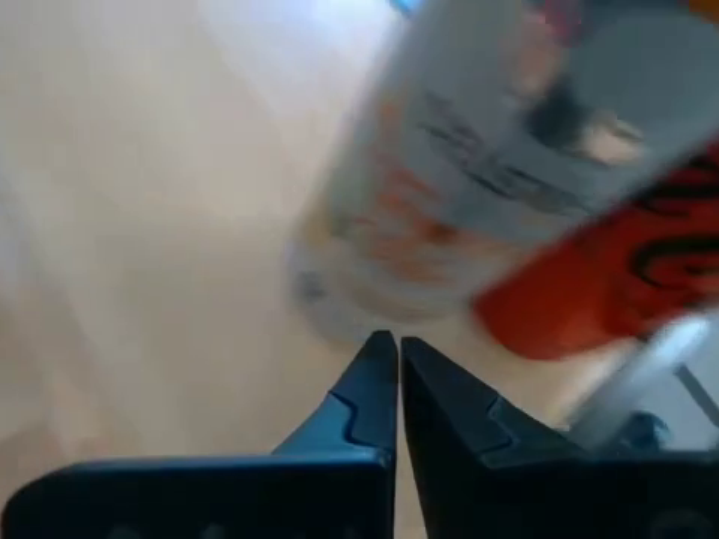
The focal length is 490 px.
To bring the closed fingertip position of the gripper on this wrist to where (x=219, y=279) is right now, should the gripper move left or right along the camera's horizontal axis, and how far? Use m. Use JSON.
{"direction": "left", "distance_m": 0.057}

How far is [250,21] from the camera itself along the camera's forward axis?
212 millimetres

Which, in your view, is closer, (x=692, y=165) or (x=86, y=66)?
(x=692, y=165)

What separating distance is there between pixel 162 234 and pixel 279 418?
2.75 inches

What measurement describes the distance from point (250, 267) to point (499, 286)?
8.4 cm

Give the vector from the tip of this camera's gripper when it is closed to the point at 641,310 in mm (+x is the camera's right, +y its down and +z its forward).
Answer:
(66, -7, 24)

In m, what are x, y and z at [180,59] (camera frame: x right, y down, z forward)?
(-0.070, -0.083, 0.190)

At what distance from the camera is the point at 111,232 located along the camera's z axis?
0.152 meters

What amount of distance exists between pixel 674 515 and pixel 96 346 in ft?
0.954

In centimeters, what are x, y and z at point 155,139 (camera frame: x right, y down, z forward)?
(-7.2, -4.6, 17.1)

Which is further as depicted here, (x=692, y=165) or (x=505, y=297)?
(x=505, y=297)

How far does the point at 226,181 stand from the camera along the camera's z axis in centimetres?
17.5

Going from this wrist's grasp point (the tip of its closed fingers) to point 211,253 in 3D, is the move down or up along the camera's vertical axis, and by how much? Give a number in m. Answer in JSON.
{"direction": "up", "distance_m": 0.024}

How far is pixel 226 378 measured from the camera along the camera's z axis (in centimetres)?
14.8

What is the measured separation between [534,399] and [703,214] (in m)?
0.099

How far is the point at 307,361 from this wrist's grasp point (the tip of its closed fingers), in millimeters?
57

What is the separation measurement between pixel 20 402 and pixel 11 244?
0.090 metres

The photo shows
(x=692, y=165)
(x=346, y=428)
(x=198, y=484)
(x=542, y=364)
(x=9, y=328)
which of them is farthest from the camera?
(x=9, y=328)

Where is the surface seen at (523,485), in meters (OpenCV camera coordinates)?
(0.016, 0.021, 0.046)

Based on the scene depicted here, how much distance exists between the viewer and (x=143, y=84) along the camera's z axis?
0.587 feet

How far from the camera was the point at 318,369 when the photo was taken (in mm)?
157

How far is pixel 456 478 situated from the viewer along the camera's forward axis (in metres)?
0.065

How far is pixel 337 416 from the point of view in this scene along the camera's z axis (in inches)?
2.61

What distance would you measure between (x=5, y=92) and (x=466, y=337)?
0.331 metres

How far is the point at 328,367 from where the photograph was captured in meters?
0.159

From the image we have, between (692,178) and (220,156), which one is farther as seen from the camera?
(220,156)

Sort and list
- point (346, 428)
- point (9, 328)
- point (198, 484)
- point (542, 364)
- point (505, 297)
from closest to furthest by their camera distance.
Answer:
point (198, 484)
point (346, 428)
point (505, 297)
point (542, 364)
point (9, 328)
